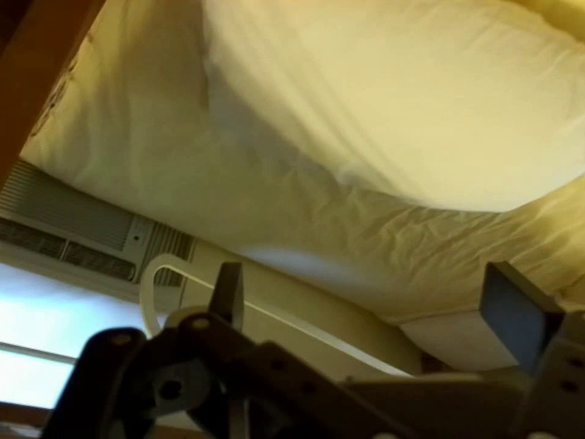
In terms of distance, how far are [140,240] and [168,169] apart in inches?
18.17

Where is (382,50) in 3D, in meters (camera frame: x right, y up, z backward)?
(0.106, 0.199, -0.530)

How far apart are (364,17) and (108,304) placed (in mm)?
1294

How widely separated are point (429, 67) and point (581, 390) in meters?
0.519

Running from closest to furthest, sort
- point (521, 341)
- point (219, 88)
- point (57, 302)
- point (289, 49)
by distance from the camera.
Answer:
point (521, 341), point (289, 49), point (219, 88), point (57, 302)

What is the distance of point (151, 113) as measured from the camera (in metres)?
1.015

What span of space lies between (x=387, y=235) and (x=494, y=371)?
101.2 centimetres

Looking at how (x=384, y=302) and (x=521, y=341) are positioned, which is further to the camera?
(x=384, y=302)

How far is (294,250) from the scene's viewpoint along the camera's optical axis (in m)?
1.609

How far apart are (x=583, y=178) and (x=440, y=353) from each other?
135.4 cm

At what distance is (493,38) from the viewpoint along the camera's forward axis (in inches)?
20.94

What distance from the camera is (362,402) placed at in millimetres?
79

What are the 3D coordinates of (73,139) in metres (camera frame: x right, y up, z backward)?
(-0.569, 0.208, -1.149)

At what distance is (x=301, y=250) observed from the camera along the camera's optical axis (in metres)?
1.615

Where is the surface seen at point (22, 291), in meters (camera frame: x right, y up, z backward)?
(-0.811, -0.217, -1.322)

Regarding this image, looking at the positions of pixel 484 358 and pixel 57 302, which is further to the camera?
pixel 484 358

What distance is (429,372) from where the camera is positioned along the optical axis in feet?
7.653

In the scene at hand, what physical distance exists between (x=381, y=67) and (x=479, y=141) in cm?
17.7

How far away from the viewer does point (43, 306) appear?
1.352m

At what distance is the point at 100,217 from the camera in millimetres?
1496

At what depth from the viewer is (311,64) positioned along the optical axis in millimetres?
540

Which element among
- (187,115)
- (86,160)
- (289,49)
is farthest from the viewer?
(86,160)
